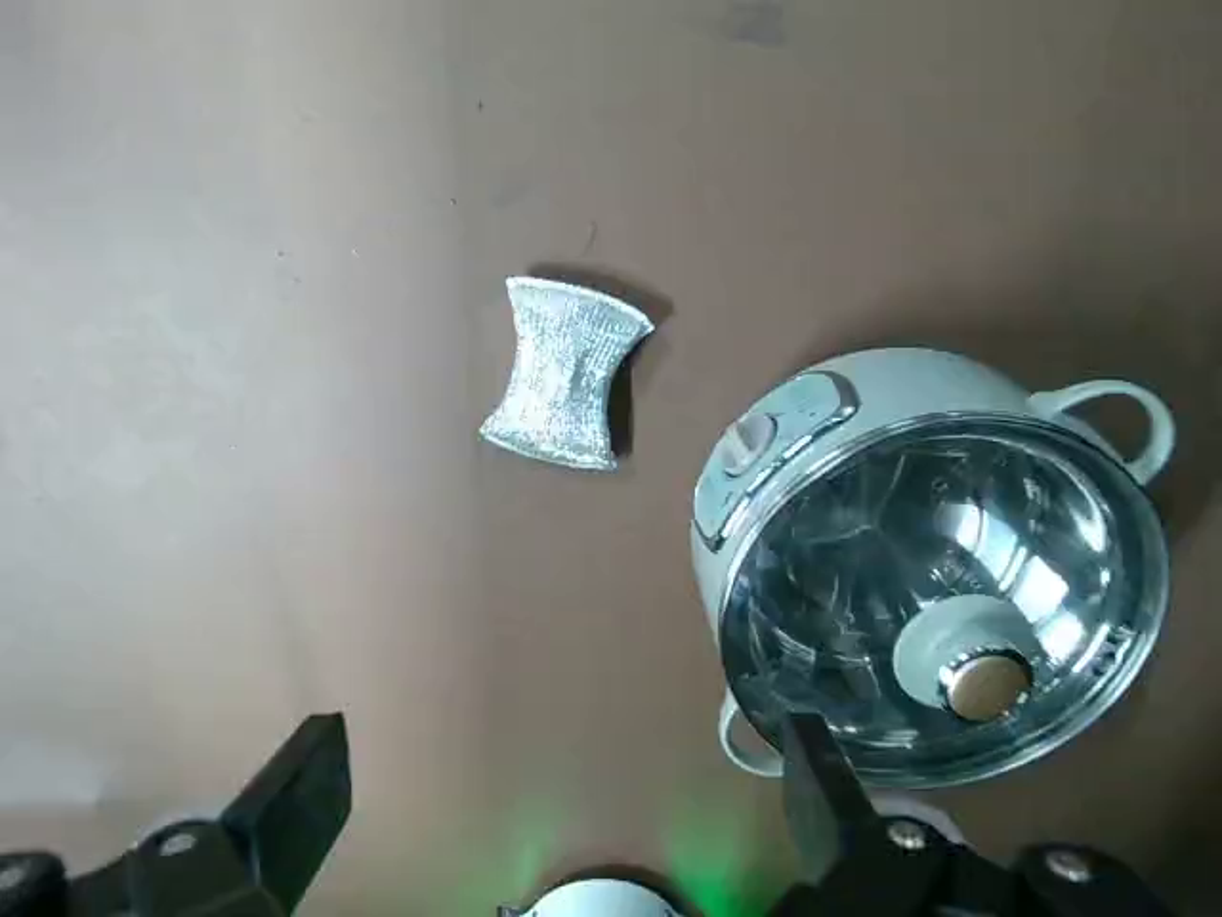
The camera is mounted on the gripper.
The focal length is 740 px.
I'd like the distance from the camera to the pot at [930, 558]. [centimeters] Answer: ~48.9 centimeters
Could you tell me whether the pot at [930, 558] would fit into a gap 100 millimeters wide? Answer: No
